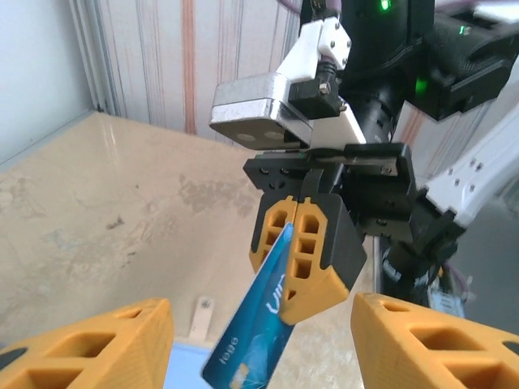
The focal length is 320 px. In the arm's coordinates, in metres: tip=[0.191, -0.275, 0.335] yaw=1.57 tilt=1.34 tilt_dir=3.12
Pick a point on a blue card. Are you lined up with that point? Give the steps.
Blue card: at (253, 328)
Where the gripper would land if lowered vertically: below the picture
Gap right in the picture ≈ 0.003 m
Gap up in the picture ≈ 0.024 m
Picture right, in the arm's axes = (cos(yaw), sin(yaw)) = (cos(1.57), sin(1.57)) = (0.001, 1.000)
Picture up, in the arm's axes = (-sin(yaw), cos(yaw)) = (-1.000, 0.001)
Move = gap right · picture right + gap up · picture up = 0.003 · (0.001, 1.000) + 0.024 · (-1.000, 0.001) = (-0.024, 0.003) m
New position = tip + move = (0.191, -0.275) + (-0.024, 0.003) = (0.167, -0.272) m
Distance to move = √((-0.024)² + 0.003²) = 0.024 m
Lined up (within 0.02 m)? 0.024 ≥ 0.02, so no
